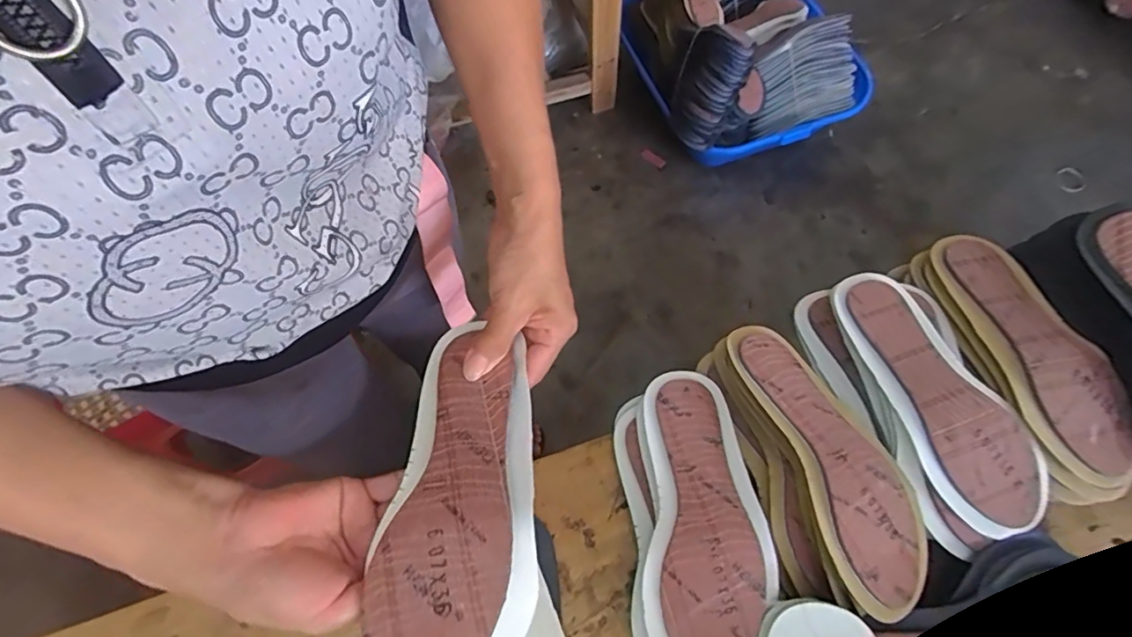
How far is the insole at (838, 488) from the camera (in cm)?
43.9
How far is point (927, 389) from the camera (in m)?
0.45
